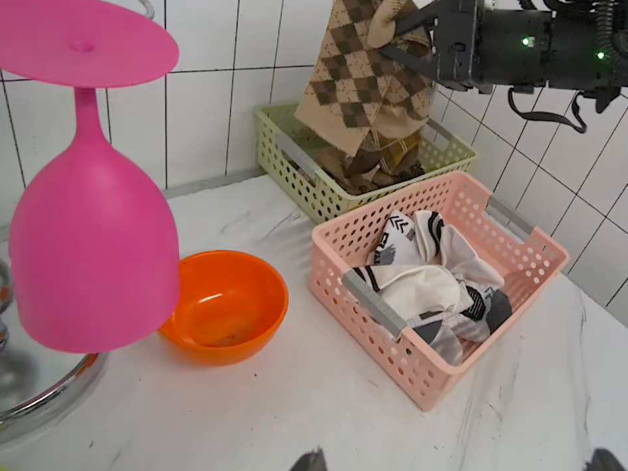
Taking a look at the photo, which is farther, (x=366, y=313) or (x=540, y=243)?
(x=540, y=243)

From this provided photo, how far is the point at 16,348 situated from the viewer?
42.5 centimetres

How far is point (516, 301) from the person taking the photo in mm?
568

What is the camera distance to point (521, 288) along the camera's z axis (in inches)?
22.96

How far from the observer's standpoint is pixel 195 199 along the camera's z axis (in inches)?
24.06

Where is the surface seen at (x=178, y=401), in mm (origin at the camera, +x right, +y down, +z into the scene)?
(-105, 130, 428)

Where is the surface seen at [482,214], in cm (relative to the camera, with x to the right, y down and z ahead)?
(25.1, -2.8, 62.4)

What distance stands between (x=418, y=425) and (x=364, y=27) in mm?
361

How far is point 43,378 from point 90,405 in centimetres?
3.8

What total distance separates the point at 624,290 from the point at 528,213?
0.200m

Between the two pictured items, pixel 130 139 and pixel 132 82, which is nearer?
pixel 132 82

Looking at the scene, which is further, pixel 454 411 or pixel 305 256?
pixel 305 256

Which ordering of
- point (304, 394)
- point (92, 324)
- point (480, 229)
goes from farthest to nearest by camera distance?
point (480, 229) → point (304, 394) → point (92, 324)

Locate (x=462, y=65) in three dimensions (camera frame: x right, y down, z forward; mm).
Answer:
(115, -124, 325)

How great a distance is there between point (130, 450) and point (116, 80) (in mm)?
287

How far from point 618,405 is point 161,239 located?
527 mm

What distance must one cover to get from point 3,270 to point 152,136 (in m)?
0.255

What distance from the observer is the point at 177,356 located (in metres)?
0.457

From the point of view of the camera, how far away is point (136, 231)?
28.1cm

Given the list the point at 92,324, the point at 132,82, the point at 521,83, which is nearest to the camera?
the point at 132,82

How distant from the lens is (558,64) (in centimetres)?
29.8

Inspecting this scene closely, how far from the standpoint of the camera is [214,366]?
1.439ft

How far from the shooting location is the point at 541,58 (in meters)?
0.302
